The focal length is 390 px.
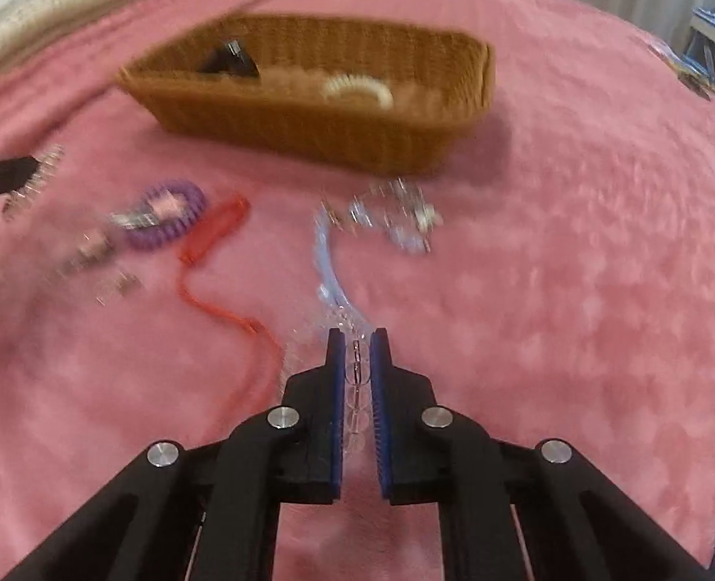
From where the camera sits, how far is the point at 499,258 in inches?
7.96

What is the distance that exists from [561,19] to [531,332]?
2.900 ft

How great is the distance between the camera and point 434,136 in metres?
0.194

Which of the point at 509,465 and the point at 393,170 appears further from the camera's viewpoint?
the point at 393,170

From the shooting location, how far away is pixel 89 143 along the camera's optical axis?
10.47 inches

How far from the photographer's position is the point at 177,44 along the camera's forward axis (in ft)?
0.904

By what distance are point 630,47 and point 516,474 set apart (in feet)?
3.218

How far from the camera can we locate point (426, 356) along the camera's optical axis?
168 mm

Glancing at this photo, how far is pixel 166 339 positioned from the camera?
16.7cm

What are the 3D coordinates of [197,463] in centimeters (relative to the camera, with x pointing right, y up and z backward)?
(-3.3, -3.7, -7.2)

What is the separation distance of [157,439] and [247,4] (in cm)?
68.6

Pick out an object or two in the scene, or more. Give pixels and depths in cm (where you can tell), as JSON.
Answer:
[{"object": "clear bead bracelet", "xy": [357, 394]}, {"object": "light blue crystal headband", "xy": [391, 219], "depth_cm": 21.7}, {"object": "red cord", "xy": [214, 236]}]

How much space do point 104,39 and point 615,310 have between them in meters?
0.708

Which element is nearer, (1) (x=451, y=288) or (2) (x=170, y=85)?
(1) (x=451, y=288)

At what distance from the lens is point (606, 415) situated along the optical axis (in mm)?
147

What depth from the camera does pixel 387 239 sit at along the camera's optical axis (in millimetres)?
208

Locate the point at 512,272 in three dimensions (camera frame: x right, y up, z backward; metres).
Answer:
(0.083, 0.008, -0.196)
